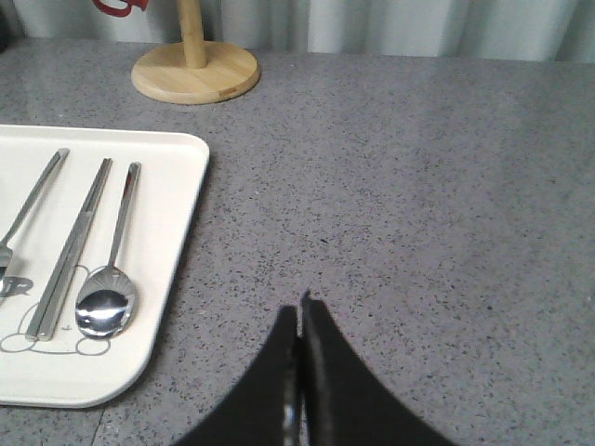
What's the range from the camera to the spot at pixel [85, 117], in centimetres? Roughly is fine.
48
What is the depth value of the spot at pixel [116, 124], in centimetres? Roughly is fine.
47
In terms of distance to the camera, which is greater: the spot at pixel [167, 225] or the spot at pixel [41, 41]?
spot at pixel [41, 41]
